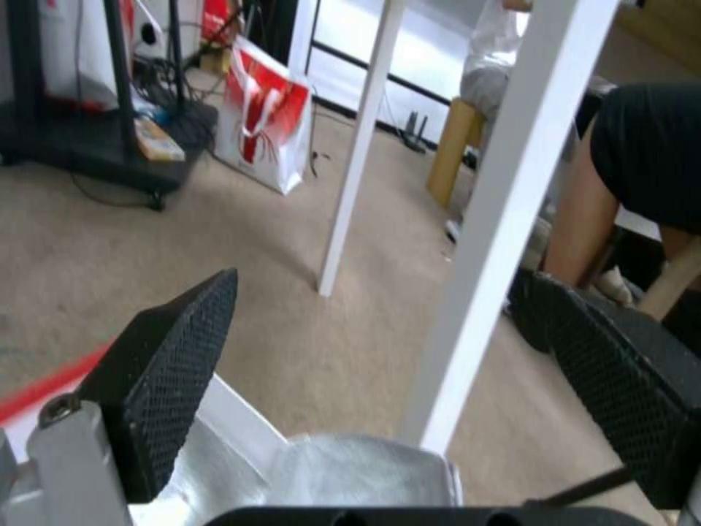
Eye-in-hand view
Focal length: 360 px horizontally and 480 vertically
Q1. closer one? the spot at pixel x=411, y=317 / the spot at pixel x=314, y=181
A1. The spot at pixel x=411, y=317.

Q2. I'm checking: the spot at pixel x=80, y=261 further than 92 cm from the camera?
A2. No.

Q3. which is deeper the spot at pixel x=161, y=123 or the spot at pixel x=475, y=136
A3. The spot at pixel x=475, y=136.

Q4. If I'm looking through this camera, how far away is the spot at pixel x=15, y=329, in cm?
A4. 52.1 cm.

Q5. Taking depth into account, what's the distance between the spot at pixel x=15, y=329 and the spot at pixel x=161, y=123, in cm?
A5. 70.9 cm.

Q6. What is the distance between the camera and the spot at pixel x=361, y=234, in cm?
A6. 123.3 cm.

